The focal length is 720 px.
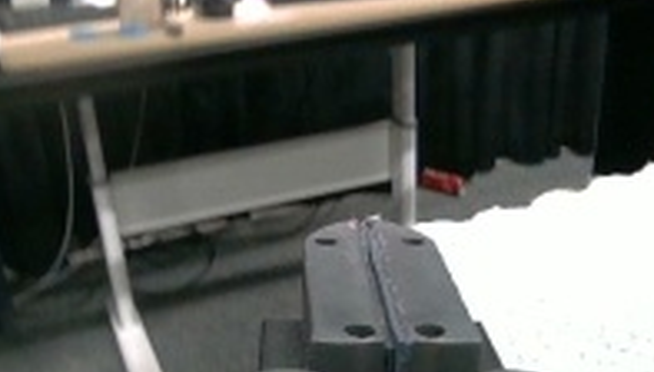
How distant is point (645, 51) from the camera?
54.23 inches

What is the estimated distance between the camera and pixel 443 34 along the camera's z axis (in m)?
1.109

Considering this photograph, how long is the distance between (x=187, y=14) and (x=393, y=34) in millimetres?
383

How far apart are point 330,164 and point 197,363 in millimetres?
570

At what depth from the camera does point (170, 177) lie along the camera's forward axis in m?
1.593

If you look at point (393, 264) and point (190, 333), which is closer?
point (393, 264)

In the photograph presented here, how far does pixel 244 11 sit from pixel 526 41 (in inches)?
53.03

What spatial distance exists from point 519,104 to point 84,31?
162.9cm

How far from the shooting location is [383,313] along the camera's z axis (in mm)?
88

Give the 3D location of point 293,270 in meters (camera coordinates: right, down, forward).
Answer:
(-0.089, 0.226, 1.902)

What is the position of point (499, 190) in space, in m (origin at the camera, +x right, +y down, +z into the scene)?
(0.545, 0.019, 2.323)

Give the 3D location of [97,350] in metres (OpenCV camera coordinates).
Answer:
(-0.524, 0.376, 1.601)

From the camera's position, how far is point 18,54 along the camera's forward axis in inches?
40.89

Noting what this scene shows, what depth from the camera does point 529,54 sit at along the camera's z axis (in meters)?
2.378

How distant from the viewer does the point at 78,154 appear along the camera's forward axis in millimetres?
1816

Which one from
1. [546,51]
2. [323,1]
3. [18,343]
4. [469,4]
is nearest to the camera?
[469,4]

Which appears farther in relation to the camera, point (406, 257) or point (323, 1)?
point (323, 1)

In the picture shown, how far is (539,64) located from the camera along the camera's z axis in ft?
7.901

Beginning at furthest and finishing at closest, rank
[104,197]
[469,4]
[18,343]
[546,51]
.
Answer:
[546,51]
[18,343]
[104,197]
[469,4]

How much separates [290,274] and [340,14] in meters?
0.855

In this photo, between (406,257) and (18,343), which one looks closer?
(406,257)

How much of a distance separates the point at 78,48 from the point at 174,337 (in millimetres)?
809

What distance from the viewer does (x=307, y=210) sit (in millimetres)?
2221
